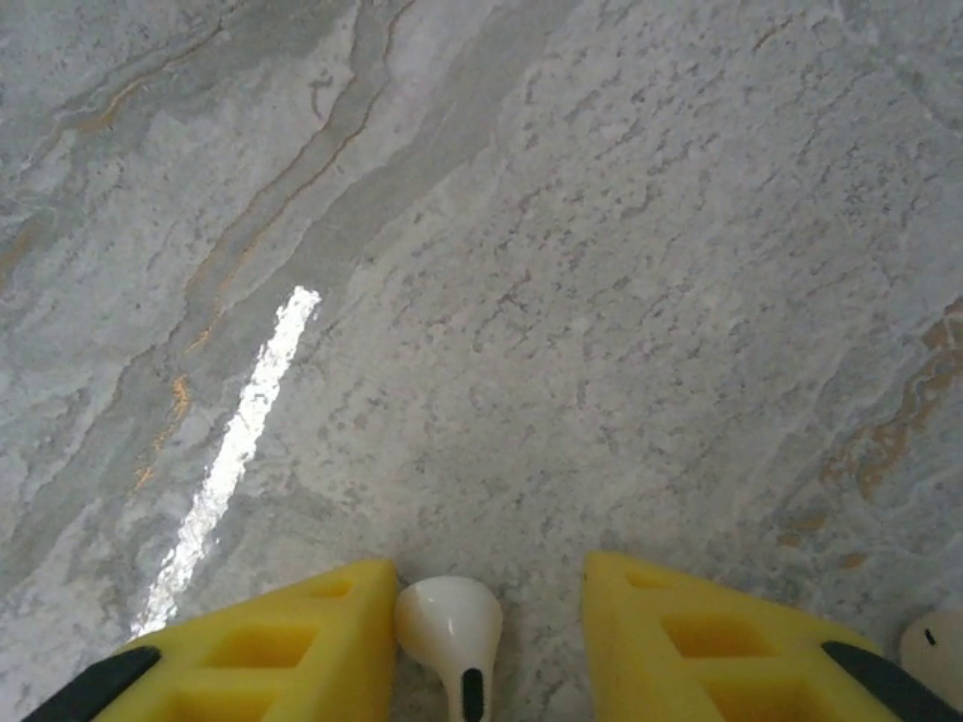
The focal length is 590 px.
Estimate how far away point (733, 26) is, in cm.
11.4
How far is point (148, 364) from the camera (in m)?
0.10
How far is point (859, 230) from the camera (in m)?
0.11
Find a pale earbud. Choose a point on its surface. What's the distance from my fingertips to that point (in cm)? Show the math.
Where the fingertips would meet: pixel (490, 583), depth ≈ 9.4 cm
Pale earbud: pixel (446, 615), depth ≈ 8.6 cm
Forward = object depth − fingertip depth = 8.6 − 9.4 = -0.8 cm
Right of the fingertips ≈ -0.7 cm
Down from the fingertips ≈ 0.2 cm
Total distance = √(forward² + right² + down²) = √((-0.8)² + (-0.7)² + 0.2²) = 1.1 cm
